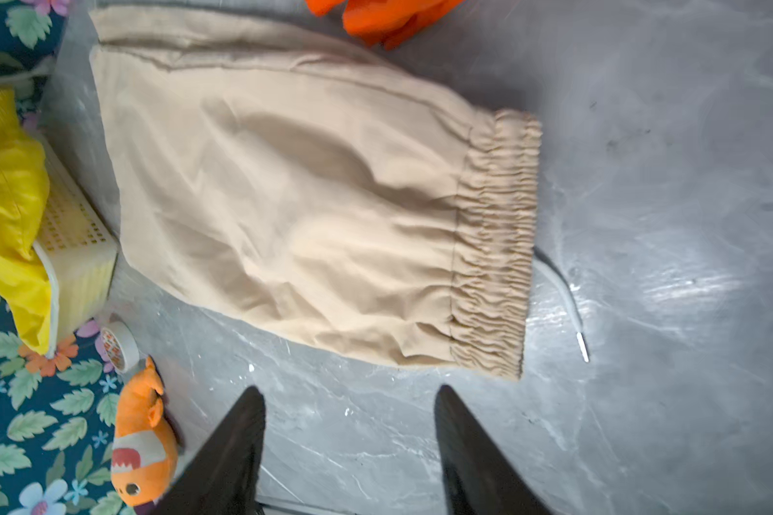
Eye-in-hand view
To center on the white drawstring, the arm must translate right.
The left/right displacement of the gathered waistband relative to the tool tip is 0.084 meters to the right.
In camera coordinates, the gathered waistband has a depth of 0.182 meters.
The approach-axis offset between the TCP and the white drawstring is 0.104 meters.
